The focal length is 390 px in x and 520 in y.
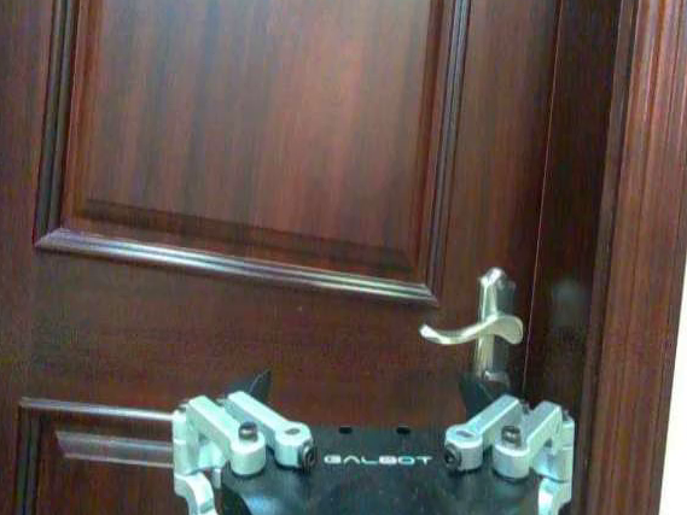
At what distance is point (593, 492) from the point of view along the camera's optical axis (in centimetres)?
37.3

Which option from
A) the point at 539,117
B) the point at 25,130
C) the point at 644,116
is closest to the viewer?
the point at 644,116

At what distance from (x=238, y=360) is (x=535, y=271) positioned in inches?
14.10

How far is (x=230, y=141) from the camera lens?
0.441 metres

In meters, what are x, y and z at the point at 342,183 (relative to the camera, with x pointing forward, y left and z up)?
(0.457, 0.001, 0.063)

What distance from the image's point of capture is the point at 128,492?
1.475ft

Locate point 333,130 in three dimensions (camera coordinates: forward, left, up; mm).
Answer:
(452, 10, 108)

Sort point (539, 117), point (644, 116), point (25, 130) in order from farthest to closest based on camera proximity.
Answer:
point (539, 117) > point (25, 130) > point (644, 116)

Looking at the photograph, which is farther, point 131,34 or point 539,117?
point 539,117

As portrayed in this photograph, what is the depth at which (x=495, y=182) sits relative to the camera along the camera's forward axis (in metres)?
0.473

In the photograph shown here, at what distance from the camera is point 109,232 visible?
43.3cm

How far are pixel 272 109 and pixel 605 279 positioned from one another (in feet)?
1.203

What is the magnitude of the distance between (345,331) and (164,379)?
8.20 inches

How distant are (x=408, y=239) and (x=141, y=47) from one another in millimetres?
334

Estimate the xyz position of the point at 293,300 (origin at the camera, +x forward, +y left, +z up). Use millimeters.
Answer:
(458, 56, -38)

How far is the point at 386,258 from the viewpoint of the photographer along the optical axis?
0.466 metres

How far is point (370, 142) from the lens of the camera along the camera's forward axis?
45.7 centimetres

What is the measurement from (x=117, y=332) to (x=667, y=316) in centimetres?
55.7

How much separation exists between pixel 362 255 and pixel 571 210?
0.753 ft

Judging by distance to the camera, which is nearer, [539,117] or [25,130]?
[25,130]

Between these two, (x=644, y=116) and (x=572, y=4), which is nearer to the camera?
(x=644, y=116)

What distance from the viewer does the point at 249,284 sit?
0.452m

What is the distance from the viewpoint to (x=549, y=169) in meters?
0.464
